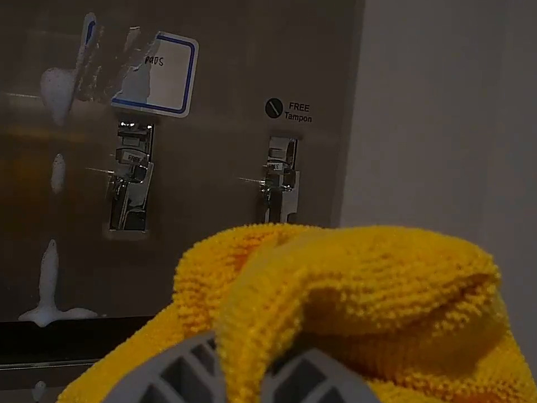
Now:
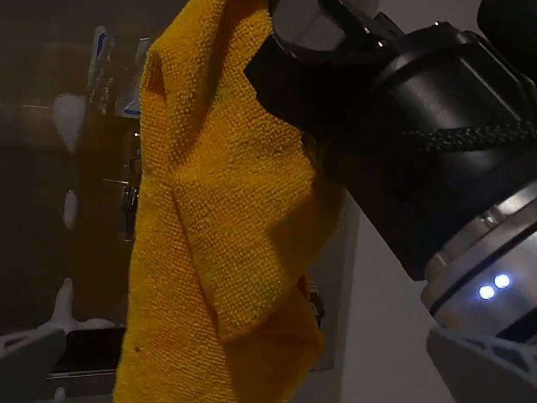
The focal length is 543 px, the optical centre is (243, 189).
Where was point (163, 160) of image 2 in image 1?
moved
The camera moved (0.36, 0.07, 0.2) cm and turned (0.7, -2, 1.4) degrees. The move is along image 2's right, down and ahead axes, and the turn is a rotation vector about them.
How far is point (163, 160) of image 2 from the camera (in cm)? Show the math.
Match in image 1: it moved, so can't triangulate
Estimated depth ≈ 24.3 cm
